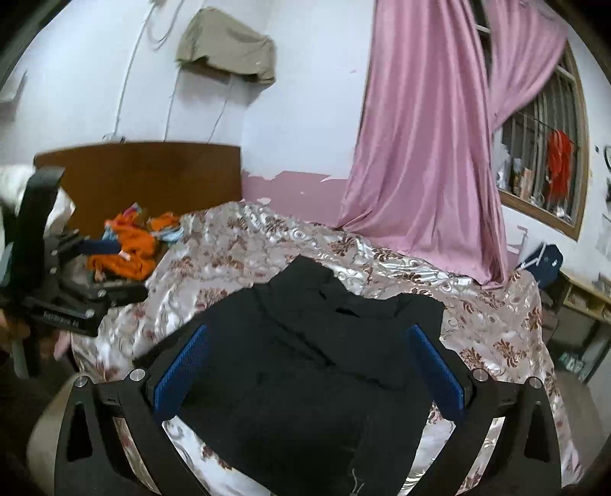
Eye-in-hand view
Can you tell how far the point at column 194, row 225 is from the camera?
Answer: About 119 cm.
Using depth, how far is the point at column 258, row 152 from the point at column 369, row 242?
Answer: About 108 cm.
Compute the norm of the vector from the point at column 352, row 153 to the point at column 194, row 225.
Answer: About 104 cm.
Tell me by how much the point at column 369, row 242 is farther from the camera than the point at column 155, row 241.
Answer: About 40 cm.
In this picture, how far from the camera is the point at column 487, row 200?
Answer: About 95 cm.
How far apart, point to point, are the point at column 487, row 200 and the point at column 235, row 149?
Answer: About 167 cm.
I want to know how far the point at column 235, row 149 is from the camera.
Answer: About 155 cm.
